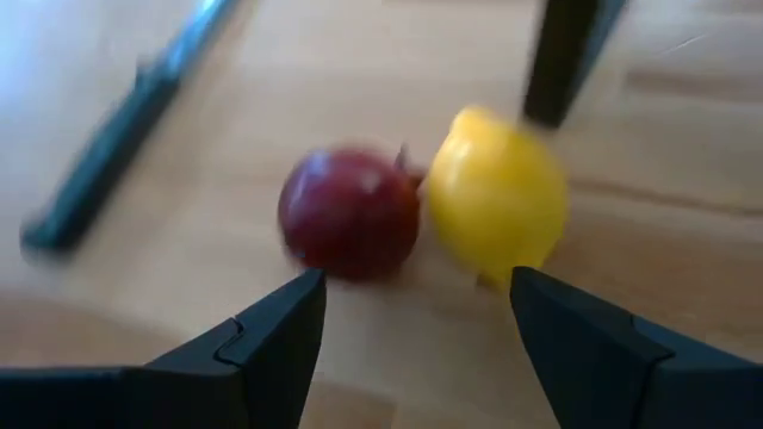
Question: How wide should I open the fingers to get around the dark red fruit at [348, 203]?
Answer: Approx. 0.047 meters

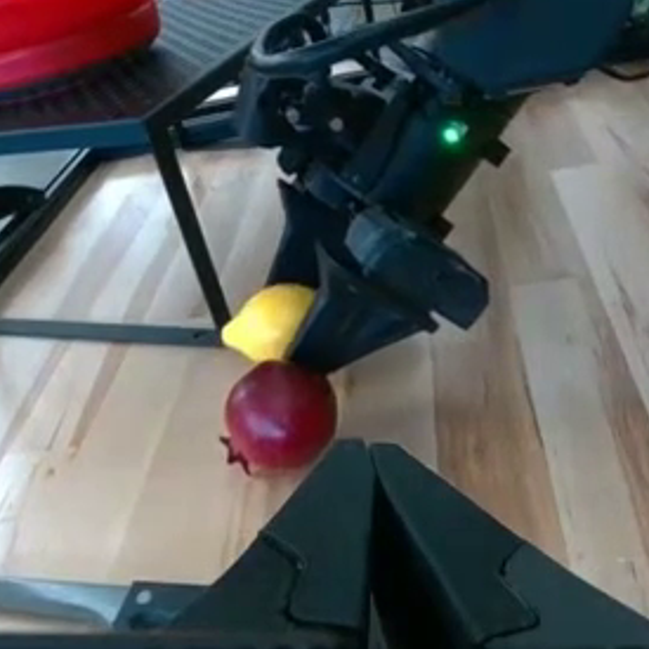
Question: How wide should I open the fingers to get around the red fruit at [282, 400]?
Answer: Approx. 0.047 meters

